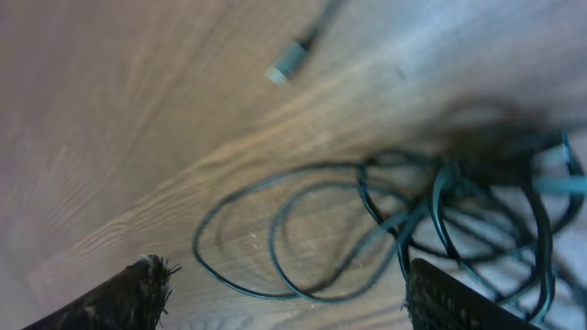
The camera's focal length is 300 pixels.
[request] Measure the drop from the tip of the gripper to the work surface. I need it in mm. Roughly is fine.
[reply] 124mm
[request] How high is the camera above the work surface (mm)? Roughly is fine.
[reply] 193mm
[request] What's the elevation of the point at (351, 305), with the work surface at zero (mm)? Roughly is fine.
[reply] 0mm
